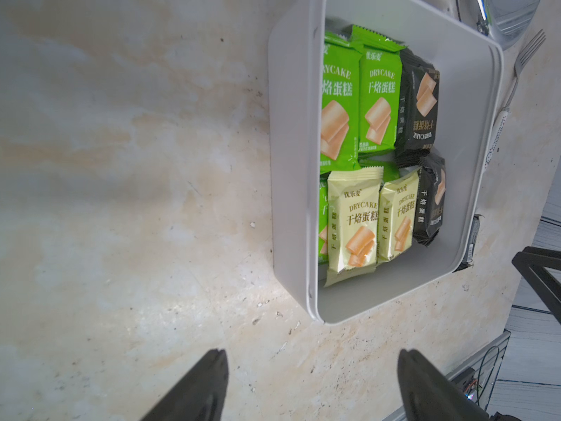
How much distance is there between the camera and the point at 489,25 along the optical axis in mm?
212

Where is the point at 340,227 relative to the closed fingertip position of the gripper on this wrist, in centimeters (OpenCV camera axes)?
(3.5, -4.1, 7.5)

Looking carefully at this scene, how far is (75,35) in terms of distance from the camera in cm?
11.7

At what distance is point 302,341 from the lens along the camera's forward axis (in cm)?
22.1

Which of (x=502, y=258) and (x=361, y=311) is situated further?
(x=502, y=258)

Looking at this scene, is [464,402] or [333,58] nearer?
[464,402]

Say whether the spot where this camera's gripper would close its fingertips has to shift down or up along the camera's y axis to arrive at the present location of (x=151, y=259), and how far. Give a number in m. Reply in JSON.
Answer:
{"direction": "up", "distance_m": 0.026}

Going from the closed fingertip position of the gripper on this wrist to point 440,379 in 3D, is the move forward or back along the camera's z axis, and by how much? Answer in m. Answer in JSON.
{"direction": "back", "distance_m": 0.027}

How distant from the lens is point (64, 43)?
117 millimetres

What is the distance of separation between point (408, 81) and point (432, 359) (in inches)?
16.09

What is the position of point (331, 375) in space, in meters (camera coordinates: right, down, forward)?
(0.058, 0.173, 0.253)

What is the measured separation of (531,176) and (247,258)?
0.534 metres

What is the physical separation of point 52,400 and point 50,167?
0.123 meters

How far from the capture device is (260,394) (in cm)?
21.2

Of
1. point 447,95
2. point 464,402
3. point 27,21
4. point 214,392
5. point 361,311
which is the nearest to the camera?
point 464,402

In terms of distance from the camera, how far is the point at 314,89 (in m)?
0.113

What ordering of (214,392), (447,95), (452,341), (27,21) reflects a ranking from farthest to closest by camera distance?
(452,341) > (447,95) > (27,21) > (214,392)

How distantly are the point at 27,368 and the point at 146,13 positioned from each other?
18.1 centimetres

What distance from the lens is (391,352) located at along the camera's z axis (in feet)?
0.987

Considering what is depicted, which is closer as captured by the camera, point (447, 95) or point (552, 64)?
point (447, 95)

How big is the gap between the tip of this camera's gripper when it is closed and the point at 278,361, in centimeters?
14.2

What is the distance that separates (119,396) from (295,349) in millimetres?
133

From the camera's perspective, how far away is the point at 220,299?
6.87 inches

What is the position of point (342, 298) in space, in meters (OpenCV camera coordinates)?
(0.048, 0.063, 0.173)

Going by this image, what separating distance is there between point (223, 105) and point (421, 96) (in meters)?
0.161

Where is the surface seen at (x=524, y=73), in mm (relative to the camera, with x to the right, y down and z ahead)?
(336, -177, 297)

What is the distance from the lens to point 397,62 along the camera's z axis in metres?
0.171
